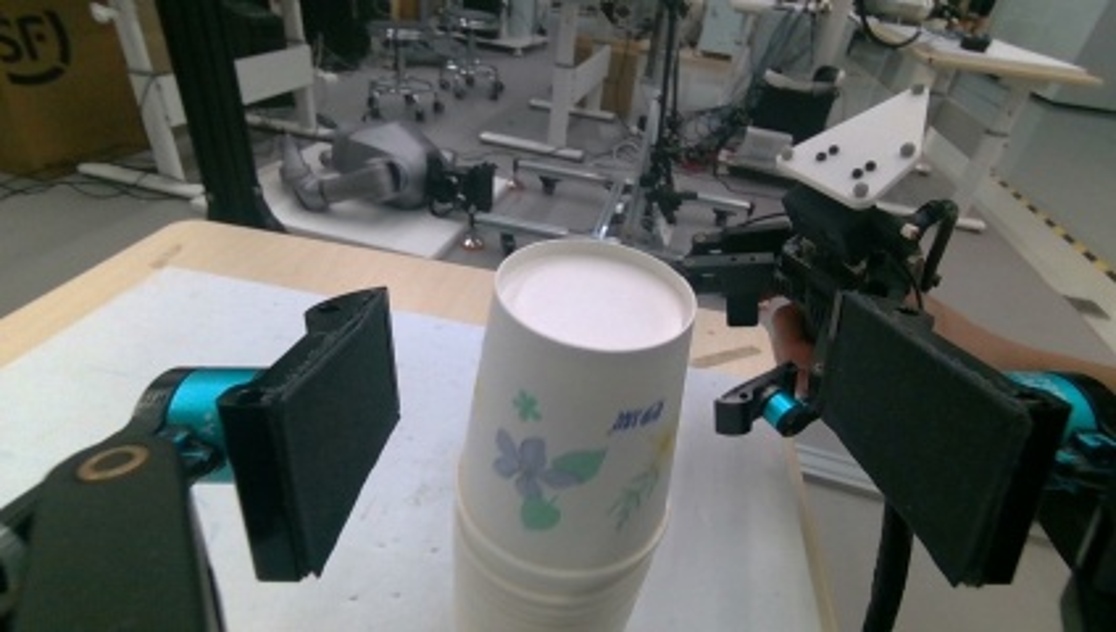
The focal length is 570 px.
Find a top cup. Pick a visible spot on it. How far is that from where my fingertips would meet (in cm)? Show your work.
Where the fingertips would meet: pixel (610, 347), depth ≈ 11.2 cm
Top cup: pixel (588, 383), depth ≈ 13.6 cm
Forward = object depth - fingertip depth = 13.6 - 11.2 = 2.4 cm
Right of the fingertips ≈ -0.3 cm
Down from the fingertips ≈ 1.0 cm
Total distance = sqrt(forward^2 + right^2 + down^2) = sqrt(2.4^2 + (-0.3)^2 + 1.0^2) = 2.6 cm
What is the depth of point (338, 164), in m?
1.897
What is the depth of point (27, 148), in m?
1.807
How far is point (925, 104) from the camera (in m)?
0.241
